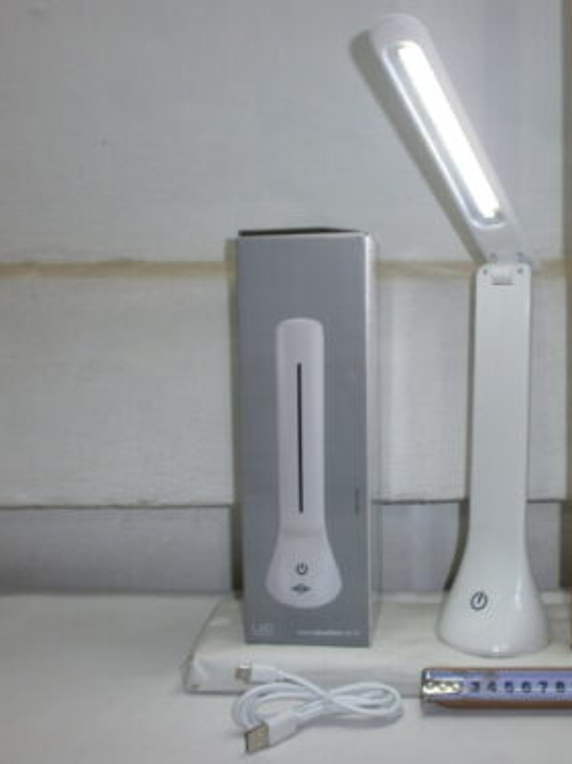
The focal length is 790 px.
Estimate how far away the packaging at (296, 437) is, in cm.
52.4
